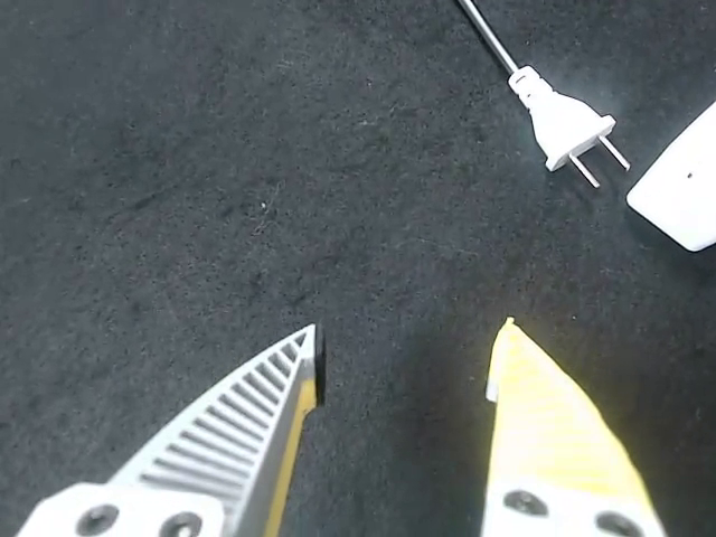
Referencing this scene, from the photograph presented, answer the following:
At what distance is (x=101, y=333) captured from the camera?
0.18 m

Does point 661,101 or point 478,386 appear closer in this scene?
point 478,386

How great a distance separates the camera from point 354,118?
194mm

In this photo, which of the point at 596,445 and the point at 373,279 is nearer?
the point at 596,445

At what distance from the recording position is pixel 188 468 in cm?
8.3

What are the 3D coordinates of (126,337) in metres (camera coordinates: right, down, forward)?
(-0.077, 0.026, 0.179)

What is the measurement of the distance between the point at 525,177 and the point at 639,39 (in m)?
0.07

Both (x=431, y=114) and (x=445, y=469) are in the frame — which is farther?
(x=431, y=114)

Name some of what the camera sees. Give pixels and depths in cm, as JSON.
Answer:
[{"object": "loose plug", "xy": [565, 126], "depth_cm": 17.6}, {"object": "small socket", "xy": [682, 190], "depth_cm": 15.9}]

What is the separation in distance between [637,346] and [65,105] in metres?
0.23

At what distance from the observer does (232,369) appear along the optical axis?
0.17 meters

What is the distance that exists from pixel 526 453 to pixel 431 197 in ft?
0.37

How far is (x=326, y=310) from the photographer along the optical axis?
0.579ft

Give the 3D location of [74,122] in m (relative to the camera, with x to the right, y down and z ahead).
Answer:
(-0.107, -0.055, 0.201)

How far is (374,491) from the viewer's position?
16.2 centimetres

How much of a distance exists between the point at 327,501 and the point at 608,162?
5.97 inches

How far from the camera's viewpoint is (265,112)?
0.646ft

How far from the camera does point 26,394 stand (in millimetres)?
176
